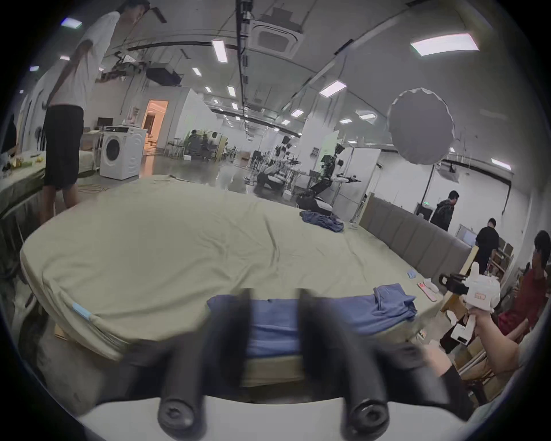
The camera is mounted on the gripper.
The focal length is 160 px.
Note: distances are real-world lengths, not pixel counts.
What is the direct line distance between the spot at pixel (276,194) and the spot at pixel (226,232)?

The distance is about 358.1cm.

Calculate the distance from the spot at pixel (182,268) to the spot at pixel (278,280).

Roughly 26.5cm in a straight line.

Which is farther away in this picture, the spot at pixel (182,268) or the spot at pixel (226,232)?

Looks like the spot at pixel (226,232).

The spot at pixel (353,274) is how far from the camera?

Close to 60.3cm.

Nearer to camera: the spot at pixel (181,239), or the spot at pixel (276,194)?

The spot at pixel (181,239) is the nearer one.

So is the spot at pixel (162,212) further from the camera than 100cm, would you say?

no

